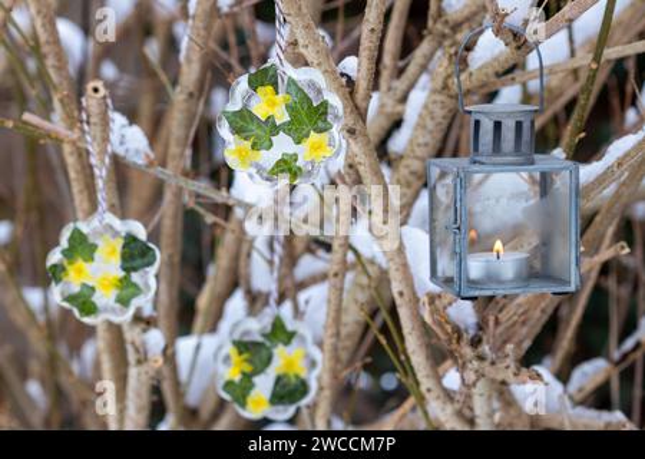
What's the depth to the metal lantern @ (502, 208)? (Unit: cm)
97.8

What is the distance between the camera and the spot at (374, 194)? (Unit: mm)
935

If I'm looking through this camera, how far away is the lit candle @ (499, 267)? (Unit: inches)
35.4

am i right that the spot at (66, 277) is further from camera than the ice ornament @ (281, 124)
Yes

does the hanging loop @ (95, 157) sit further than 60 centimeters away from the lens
Yes

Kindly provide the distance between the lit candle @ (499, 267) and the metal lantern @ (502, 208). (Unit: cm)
8.9

